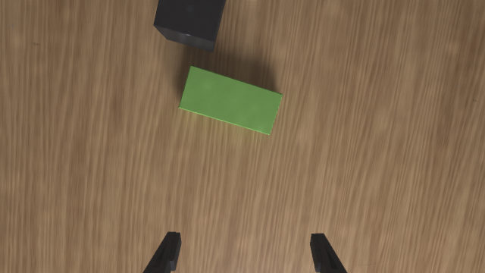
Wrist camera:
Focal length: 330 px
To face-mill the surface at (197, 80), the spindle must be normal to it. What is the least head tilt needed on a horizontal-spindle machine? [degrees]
Approx. 90°.
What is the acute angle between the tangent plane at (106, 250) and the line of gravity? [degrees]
Approx. 90°.
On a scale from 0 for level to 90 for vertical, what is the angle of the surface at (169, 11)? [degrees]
Approx. 0°.
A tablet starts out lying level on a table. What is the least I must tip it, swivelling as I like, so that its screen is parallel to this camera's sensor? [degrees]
Approx. 10°.
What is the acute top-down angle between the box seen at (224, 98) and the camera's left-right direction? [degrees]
Approx. 17°.
